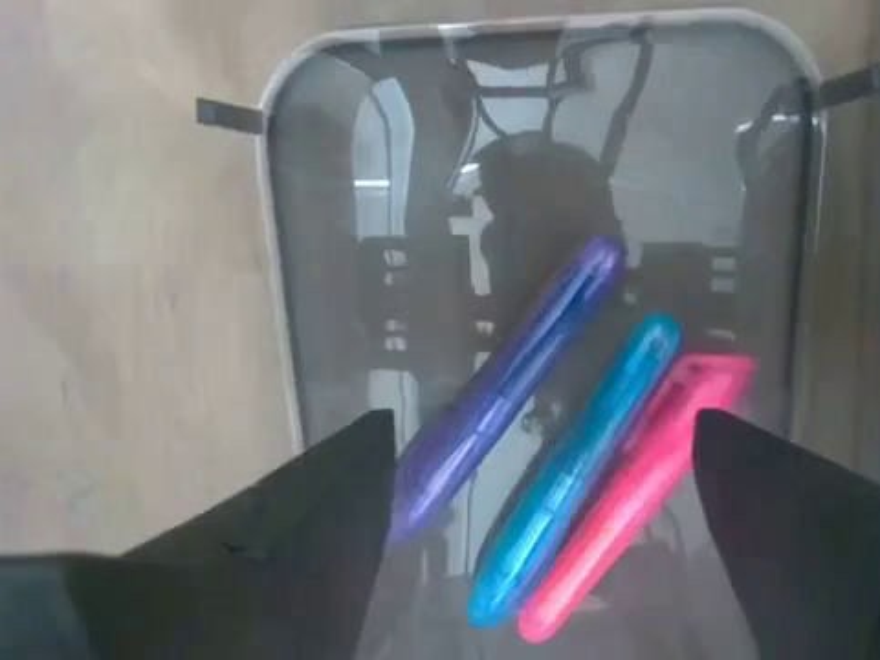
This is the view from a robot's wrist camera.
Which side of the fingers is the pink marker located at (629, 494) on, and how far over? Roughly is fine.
2 cm to the right

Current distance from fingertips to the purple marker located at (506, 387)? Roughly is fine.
2 cm

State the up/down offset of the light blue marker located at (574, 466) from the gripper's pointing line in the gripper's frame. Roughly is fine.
2 cm down

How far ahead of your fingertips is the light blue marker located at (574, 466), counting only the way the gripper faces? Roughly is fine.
2 cm

